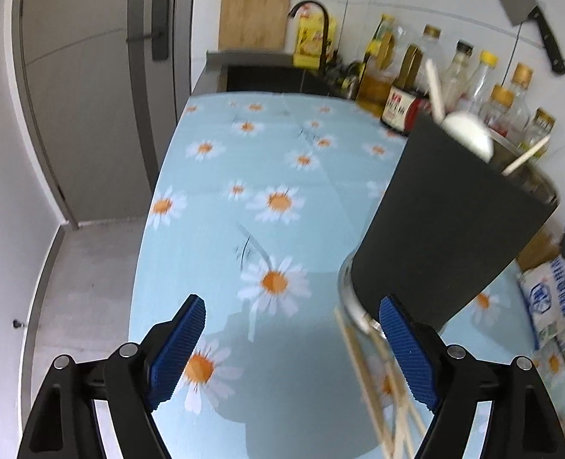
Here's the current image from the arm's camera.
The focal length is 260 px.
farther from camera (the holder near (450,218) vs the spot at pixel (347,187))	The spot at pixel (347,187)
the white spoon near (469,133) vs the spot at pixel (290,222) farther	The spot at pixel (290,222)
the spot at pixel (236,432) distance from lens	13.4 centimetres
